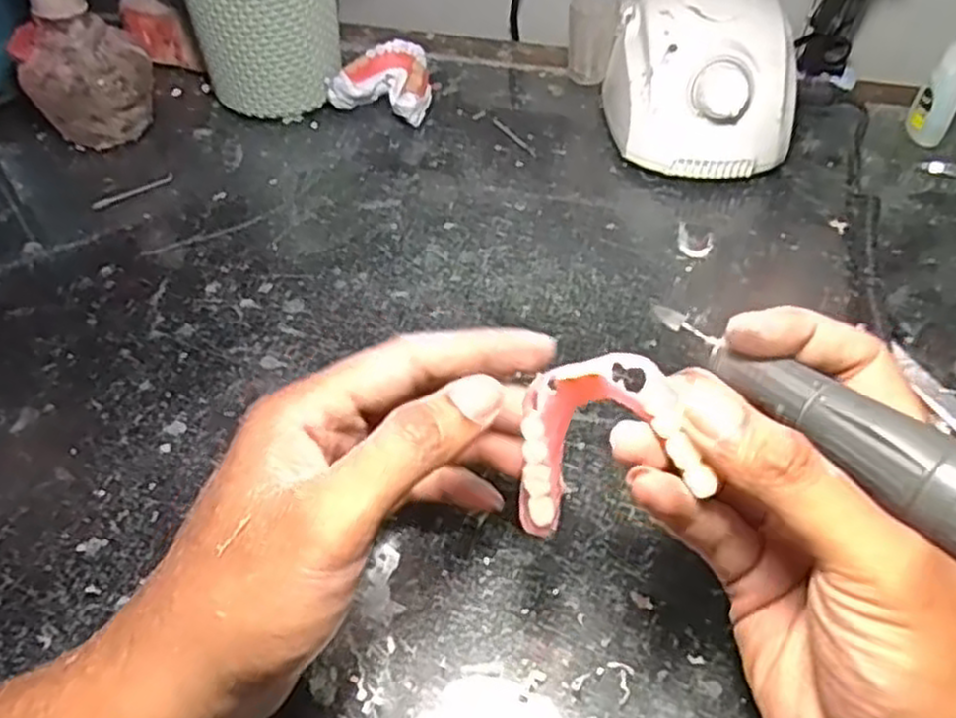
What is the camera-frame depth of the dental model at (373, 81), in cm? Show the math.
Edges: (327, 86), (431, 86)
Physical span across the view ≈ 6.9 cm
Span in the image = 431 - 327 = 104 px
Focal length ≈ 770 px
Depth = focal length · physical span / span in the image = 770 · 6.9 / 104 = 51.1 cm
